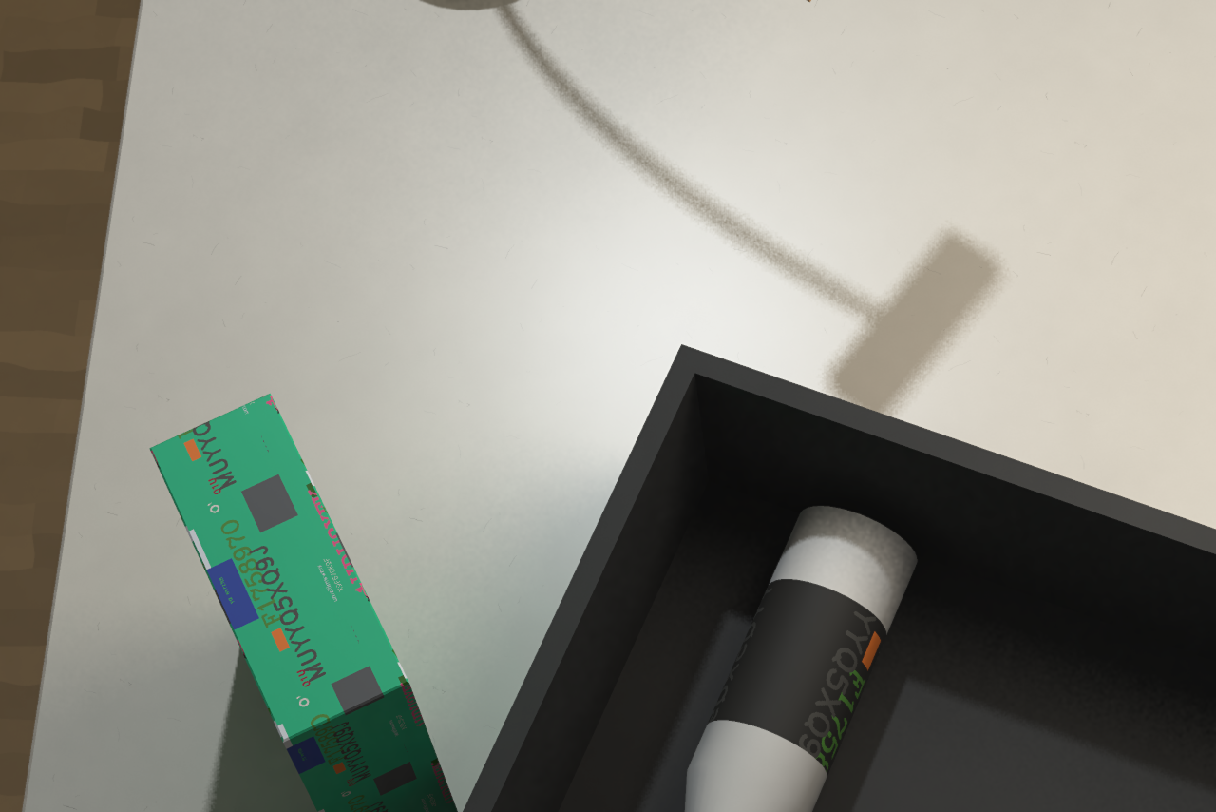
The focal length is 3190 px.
### Depth order question: does the box @ x=301, y=615 come after the surface at x=744, y=471 going away from the camera? Write 1 for yes and 0 for no.
0

### Depth order question: does the surface at x=592, y=56 come after the surface at x=586, y=619 going away from the camera? Write 1 for yes and 0 for no.
1

### How much distance separates the camera from the surface at x=313, y=570? A rough figure will do.
1.3 meters.

### Work out how far the surface at x=864, y=648 is from the camera's viewpoint. A rough figure will do.
1.5 meters.

### What is the distance between the camera and the surface at x=1124, y=703? A rough figure will do.
1.5 meters.

### depth from camera for the surface at x=423, y=728
A rough figure will do.
1.3 meters.

### Measure the surface at x=1124, y=703 to the box @ x=301, y=615, straight line. A rough figure will do.
0.4 meters.

